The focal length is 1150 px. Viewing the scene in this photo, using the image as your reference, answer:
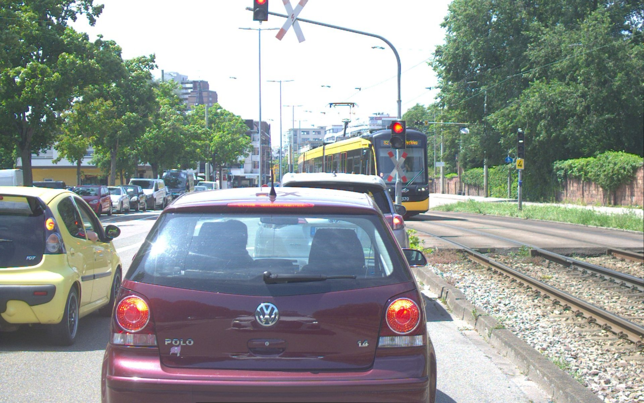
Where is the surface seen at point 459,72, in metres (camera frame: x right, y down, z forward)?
(9.21, -8.19, 76.12)

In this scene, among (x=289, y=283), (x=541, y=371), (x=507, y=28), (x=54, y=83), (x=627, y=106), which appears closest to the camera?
(x=289, y=283)

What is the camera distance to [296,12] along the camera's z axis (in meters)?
29.6

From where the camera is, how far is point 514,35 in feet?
245

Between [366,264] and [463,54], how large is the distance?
7035 cm

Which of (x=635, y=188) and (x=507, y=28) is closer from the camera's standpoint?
(x=635, y=188)

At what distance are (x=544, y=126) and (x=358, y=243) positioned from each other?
63.8 m

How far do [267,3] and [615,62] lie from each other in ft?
136

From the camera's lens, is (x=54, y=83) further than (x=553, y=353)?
Yes

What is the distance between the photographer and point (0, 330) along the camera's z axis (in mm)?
9777

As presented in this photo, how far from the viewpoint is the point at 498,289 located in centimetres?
1654

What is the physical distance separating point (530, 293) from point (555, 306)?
1607 mm

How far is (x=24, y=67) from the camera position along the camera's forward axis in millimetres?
47164

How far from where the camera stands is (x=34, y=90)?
51.6 m

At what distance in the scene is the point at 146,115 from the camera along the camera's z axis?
70.2 m

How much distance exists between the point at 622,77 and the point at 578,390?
61.6 metres

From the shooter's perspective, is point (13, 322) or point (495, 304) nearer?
point (13, 322)

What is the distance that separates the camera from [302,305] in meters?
5.18

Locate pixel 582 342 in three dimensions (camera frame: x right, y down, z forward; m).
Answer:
(2.58, 1.41, 11.31)

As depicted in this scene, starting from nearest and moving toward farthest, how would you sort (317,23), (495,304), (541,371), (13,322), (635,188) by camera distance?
(541,371) → (13,322) → (495,304) → (317,23) → (635,188)

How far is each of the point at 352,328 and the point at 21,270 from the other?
5.36 metres

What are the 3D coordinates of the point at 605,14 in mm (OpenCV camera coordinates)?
(16402, -10400, 65955)

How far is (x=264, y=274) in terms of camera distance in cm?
557
